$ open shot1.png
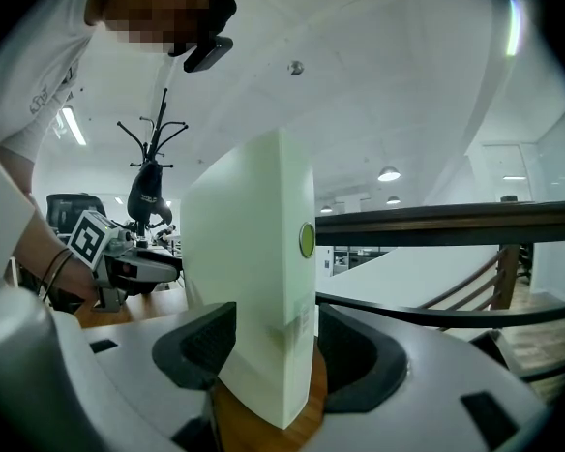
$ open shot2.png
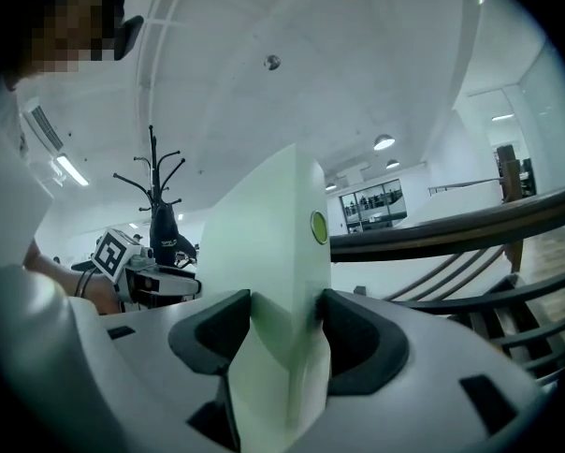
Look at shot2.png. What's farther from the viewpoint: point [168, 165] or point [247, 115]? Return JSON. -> {"estimate": "point [168, 165]"}
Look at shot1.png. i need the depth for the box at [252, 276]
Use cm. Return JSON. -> {"estimate_cm": 10}
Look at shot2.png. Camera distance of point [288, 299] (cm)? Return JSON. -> {"estimate_cm": 10}
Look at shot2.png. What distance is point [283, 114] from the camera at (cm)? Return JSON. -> {"estimate_cm": 280}
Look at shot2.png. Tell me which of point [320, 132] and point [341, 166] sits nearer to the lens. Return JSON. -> {"estimate": "point [320, 132]"}
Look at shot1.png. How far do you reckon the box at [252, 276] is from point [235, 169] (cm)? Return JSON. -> {"estimate_cm": 9}
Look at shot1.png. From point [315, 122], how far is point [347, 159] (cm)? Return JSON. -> {"estimate_cm": 183}
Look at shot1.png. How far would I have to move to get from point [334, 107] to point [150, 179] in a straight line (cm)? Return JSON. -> {"estimate_cm": 348}
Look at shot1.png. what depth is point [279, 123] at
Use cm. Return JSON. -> {"estimate_cm": 305}
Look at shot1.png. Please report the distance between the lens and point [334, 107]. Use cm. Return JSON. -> {"estimate_cm": 254}
